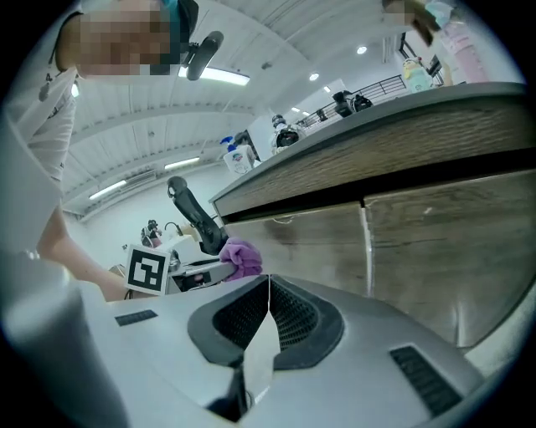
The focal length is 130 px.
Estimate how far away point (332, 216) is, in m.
0.165
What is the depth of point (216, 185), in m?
4.777
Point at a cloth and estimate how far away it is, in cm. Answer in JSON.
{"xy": [244, 257], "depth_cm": 23.0}
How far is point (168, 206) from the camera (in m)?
3.813
